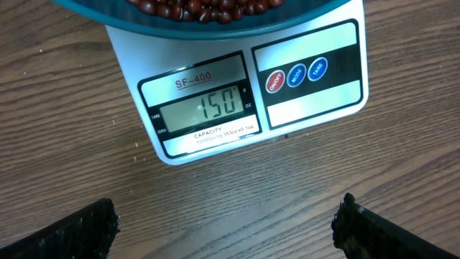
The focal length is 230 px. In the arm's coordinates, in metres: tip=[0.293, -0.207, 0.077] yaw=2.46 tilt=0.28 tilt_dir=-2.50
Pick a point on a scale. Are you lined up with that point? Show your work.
Scale: at (227, 93)
Where the gripper would land: (222, 153)
Offset right in the picture ≈ 0.003 m
Offset up in the picture ≈ 0.047 m
Picture right, in the arm's axes = (cos(yaw), sin(yaw)) = (cos(2.46), sin(2.46)) = (-0.777, 0.630)
Picture up, in the arm's axes = (-sin(yaw), cos(yaw)) = (-0.630, -0.777)
Move = offset right × picture right + offset up × picture up = 0.003 × (-0.777, 0.630) + 0.047 × (-0.630, -0.777) = (-0.032, -0.035) m
Goal = tip + move = (0.293, -0.207) + (-0.032, -0.035) = (0.261, -0.242) m
Length of the move = √((-0.032)² + (-0.035)²) = 0.047 m
Lined up (within 0.02 m)? 0.047 ≥ 0.02, so no
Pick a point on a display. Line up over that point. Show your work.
Display: at (216, 104)
Where the gripper would land: (222, 153)
Offset right in the picture ≈ -0.004 m
Offset up in the picture ≈ 0.039 m
Picture right, in the arm's axes = (cos(yaw), sin(yaw)) = (cos(2.46), sin(2.46)) = (-0.777, 0.630)
Picture up, in the arm's axes = (-sin(yaw), cos(yaw)) = (-0.630, -0.777)
Move = offset right × picture right + offset up × picture up = -0.004 × (-0.777, 0.630) + 0.039 × (-0.630, -0.777) = (-0.021, -0.033) m
Goal = tip + move = (0.293, -0.207) + (-0.021, -0.033) = (0.272, -0.240) m
Length of the move = √((-0.021)² + (-0.033)²) = 0.039 m
Lined up to begin with (within 0.02 m)? 0.039 ≥ 0.02, so no
